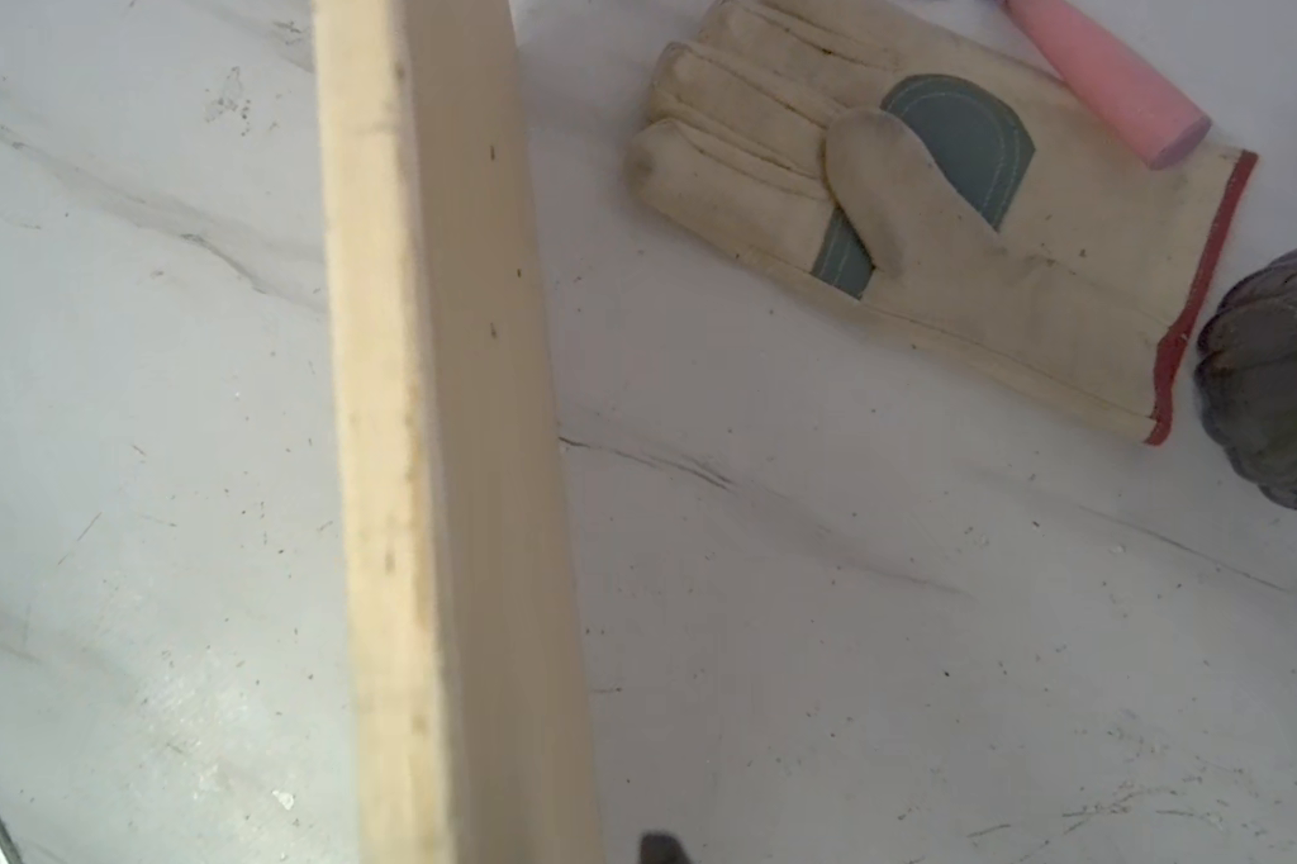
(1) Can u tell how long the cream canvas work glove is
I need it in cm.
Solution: Measured along its longest side, the cream canvas work glove is about 24.7 cm.
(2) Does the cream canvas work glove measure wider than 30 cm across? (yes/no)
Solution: no
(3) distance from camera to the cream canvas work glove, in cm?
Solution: The cream canvas work glove has a depth from the camera of 36.5 cm.
